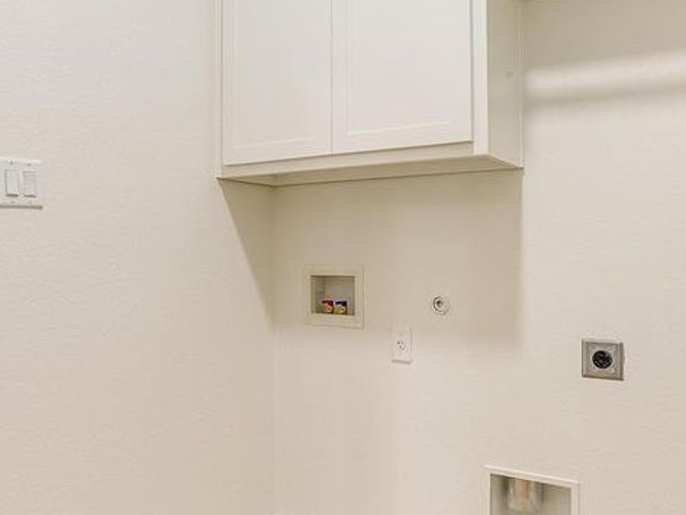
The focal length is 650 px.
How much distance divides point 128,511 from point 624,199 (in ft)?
5.38

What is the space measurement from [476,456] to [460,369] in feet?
0.88

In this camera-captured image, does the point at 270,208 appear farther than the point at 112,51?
Yes

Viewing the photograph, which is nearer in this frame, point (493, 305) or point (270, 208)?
point (493, 305)

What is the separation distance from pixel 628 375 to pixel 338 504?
3.59ft

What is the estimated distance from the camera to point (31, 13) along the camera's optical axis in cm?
160

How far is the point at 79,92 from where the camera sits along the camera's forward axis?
1716mm

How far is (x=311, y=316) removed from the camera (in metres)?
2.32

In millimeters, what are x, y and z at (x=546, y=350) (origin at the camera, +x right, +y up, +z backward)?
(591, -270, -1866)

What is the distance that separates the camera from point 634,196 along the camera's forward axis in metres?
1.73

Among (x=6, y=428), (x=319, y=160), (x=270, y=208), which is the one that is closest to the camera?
(x=6, y=428)

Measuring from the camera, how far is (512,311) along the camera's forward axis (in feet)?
6.31

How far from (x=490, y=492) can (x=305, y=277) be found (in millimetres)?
948

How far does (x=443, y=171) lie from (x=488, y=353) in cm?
57

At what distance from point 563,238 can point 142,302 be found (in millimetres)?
1230

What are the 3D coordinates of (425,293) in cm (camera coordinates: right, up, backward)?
(27, -12, -209)

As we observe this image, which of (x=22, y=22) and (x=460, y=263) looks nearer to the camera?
(x=22, y=22)

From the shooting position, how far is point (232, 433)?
2220 millimetres

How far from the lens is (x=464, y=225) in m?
2.00

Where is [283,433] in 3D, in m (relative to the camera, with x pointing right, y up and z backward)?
(-0.22, -0.65, -2.40)

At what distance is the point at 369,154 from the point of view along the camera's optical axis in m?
1.84

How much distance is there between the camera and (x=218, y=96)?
2143 millimetres

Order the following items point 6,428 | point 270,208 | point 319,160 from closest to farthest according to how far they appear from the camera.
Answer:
point 6,428 → point 319,160 → point 270,208
